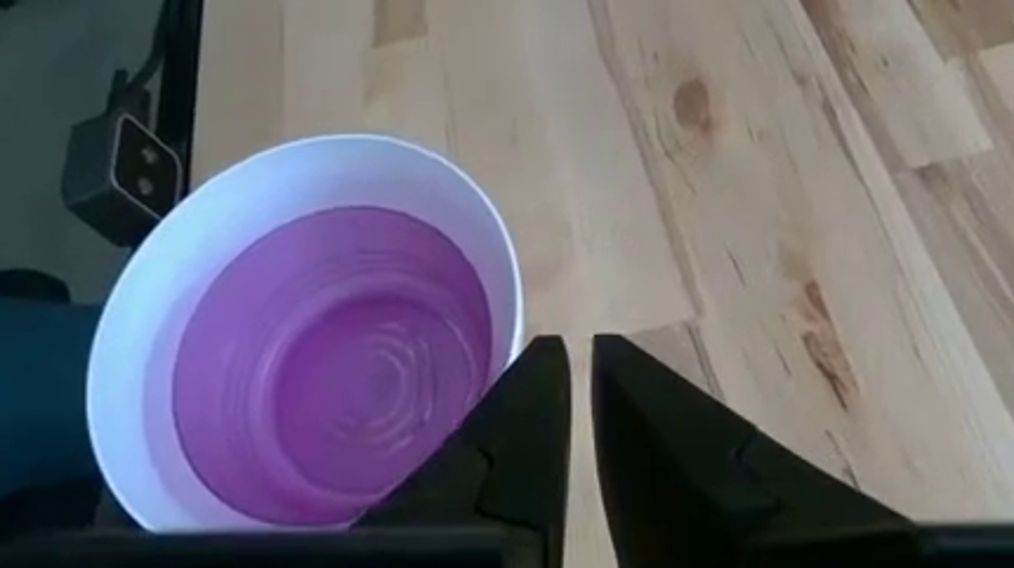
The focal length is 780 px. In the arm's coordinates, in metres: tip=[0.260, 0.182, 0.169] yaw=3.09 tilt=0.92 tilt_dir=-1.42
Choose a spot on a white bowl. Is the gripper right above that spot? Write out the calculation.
White bowl: pixel (149, 361)
Spot straight below the gripper: (685, 557)
Error right in the image ≈ -0.182 m
Error up in the image ≈ 0.064 m
Image right, in the arm's axes = (cos(yaw), sin(yaw)) = (cos(3.09), sin(3.09)) = (-0.999, 0.052)
Image up, in the arm's axes = (-sin(yaw), cos(yaw)) = (-0.052, -0.999)
Move = error right × image right + error up × image up = -0.182 × (-0.999, 0.052) + 0.064 × (-0.052, -0.999) = (0.178, -0.073) m
Goal = tip + move = (0.260, 0.182) + (0.178, -0.073) = (0.438, 0.109) m
Length of the move = √(0.178² + (-0.073)²) = 0.192 m
Lined up (within 0.02 m)? 0.192 ≥ 0.02, so no
